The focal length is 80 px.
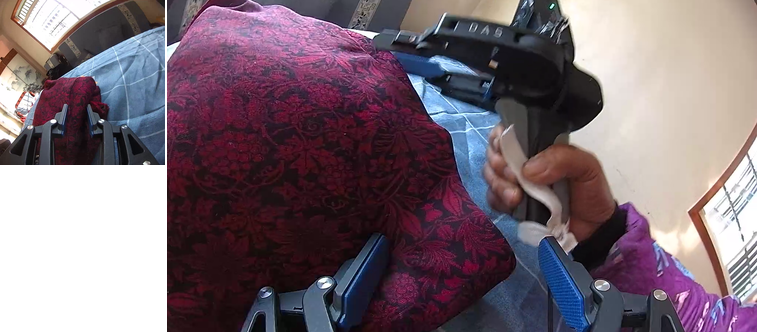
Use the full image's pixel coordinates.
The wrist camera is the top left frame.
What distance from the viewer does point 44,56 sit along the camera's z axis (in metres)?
1.78

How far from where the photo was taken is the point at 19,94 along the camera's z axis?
5.280ft

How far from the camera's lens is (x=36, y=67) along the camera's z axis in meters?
1.98

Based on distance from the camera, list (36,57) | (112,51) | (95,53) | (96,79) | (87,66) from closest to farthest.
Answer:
(96,79) → (112,51) → (87,66) → (95,53) → (36,57)

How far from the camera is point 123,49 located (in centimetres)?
27.8

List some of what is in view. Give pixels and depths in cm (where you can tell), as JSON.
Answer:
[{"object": "window", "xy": [51, 21]}, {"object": "dark case", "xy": [56, 61], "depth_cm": 155.5}, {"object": "bedspread", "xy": [140, 79], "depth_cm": 15.2}]

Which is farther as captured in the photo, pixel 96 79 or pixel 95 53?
pixel 95 53

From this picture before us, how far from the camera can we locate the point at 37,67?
2.01 metres

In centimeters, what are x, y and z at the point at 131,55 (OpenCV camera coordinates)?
(17.5, -9.6, 22.3)

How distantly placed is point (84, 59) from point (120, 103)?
3.783 feet

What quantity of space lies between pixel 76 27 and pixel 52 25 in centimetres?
69.6

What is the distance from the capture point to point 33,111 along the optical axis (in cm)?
56.6

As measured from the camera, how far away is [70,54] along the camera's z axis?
4.424 feet

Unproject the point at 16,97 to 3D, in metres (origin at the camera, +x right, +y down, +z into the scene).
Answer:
(-1.805, 0.409, 1.544)

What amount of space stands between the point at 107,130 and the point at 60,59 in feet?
5.45

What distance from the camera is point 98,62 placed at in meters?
0.36

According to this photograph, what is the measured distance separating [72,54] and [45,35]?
3.358 ft

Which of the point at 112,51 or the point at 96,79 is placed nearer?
the point at 96,79
